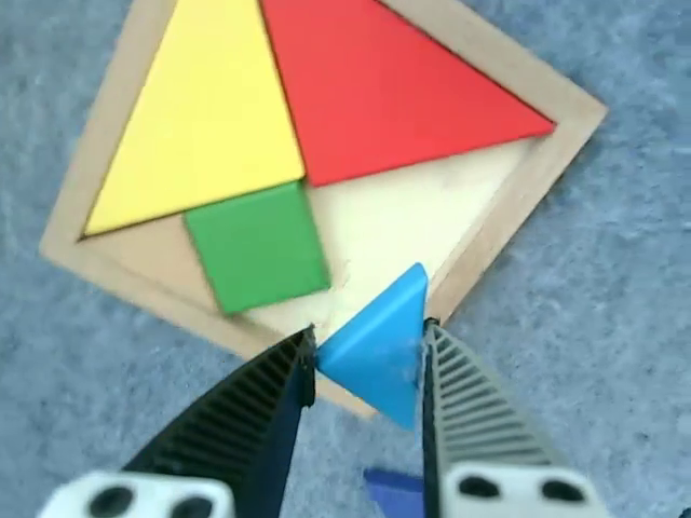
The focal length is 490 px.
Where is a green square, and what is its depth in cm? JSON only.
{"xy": [260, 246], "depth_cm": 14.2}
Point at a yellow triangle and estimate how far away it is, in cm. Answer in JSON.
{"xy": [206, 120], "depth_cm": 12.9}
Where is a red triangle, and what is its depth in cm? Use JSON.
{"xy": [389, 87], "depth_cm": 12.5}
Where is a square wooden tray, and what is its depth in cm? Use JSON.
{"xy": [416, 221], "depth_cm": 14.6}
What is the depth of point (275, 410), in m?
0.10
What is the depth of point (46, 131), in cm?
13.9
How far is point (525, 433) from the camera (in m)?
0.09
